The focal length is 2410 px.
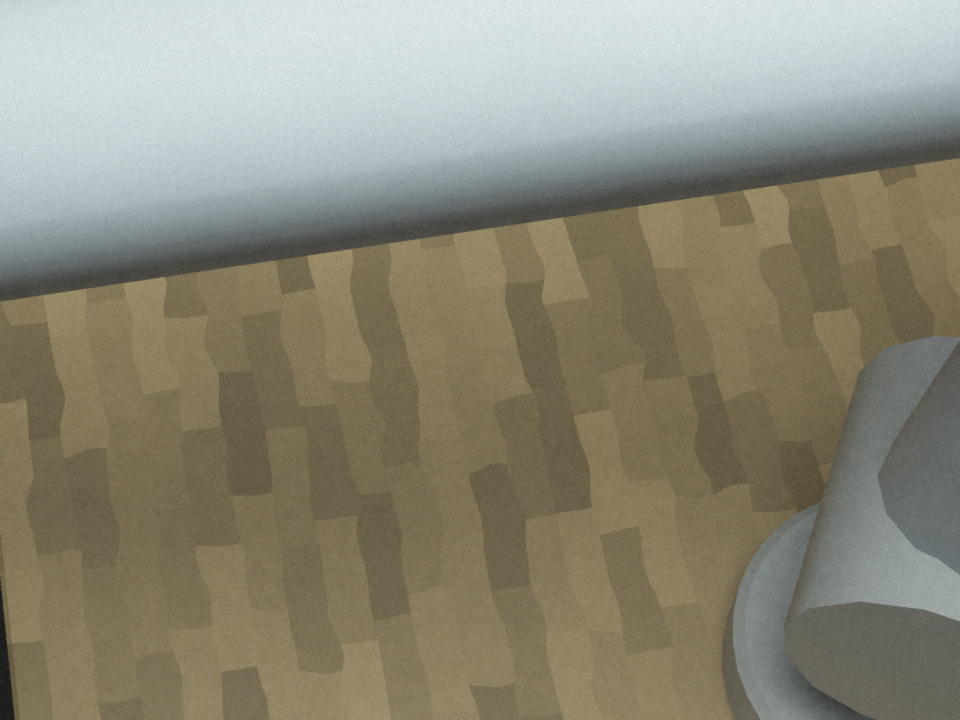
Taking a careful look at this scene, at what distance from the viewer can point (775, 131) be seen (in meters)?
0.524

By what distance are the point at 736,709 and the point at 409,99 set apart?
0.451 m

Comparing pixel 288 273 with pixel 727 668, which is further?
pixel 288 273

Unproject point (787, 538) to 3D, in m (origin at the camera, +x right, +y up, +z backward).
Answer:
(0.118, -0.069, -0.927)

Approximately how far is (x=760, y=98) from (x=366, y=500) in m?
0.470

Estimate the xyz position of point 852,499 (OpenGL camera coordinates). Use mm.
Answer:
(125, -47, -809)

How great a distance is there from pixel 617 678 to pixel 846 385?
165mm

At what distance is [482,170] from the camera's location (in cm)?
53.2

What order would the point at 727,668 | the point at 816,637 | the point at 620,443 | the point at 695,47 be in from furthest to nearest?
the point at 620,443
the point at 727,668
the point at 816,637
the point at 695,47

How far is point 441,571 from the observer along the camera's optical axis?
3.114 ft

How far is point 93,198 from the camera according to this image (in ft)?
1.772

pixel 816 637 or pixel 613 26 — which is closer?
pixel 613 26

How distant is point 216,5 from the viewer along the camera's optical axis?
0.535 meters

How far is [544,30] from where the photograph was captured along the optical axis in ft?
1.703

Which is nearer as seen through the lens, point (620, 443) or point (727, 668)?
point (727, 668)

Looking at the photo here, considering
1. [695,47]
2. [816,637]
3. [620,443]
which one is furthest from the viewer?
[620,443]

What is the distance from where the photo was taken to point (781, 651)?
90.4cm

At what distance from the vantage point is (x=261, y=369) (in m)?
0.987

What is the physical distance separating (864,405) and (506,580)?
0.181m

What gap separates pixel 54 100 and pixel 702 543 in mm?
482

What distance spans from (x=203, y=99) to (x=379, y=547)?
0.442 meters

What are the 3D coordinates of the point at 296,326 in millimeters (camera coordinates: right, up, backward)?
(-76, 14, -998)

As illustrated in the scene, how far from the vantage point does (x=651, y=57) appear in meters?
0.516
